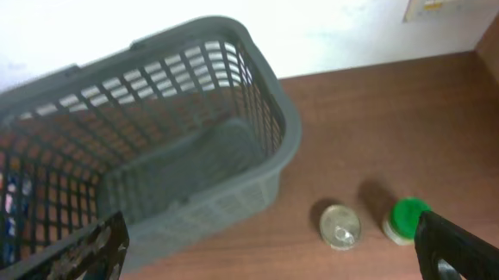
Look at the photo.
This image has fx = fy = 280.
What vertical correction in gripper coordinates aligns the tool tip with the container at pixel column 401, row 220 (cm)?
26.2cm down

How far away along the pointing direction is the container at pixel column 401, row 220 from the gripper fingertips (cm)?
27.8cm

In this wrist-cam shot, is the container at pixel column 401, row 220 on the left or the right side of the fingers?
Right

